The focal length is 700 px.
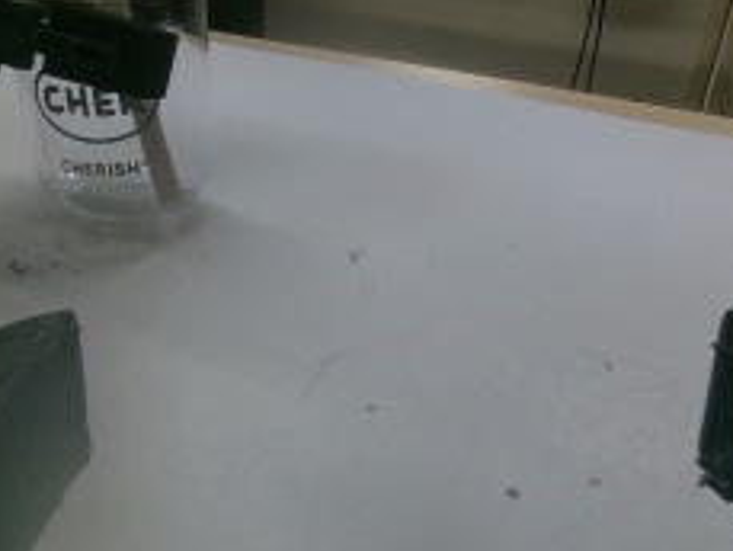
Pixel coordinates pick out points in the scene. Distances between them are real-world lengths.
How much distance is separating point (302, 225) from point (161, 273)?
6.4 cm

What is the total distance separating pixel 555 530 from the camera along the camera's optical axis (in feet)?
0.547

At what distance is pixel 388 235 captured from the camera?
0.289 m

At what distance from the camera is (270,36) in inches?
69.89

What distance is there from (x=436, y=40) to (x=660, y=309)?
1.440 m

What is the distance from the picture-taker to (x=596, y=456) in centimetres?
18.8

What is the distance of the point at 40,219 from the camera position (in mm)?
297

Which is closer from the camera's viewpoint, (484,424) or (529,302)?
(484,424)

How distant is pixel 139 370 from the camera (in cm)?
21.3

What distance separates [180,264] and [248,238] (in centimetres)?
3.1

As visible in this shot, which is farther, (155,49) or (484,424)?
(155,49)

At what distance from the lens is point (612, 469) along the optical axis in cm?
18.4

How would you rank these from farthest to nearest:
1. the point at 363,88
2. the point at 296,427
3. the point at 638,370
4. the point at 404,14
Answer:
1. the point at 404,14
2. the point at 363,88
3. the point at 638,370
4. the point at 296,427

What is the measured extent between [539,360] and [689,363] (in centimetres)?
4.7

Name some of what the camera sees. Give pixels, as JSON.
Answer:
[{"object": "clear jar", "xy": [116, 136]}]

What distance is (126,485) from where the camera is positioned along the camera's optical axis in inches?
6.88

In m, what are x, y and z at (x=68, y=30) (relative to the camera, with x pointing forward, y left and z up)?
(0.213, 0.093, 0.076)

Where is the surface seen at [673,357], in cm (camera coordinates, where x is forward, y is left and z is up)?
(22.4, -9.7, -2.6)
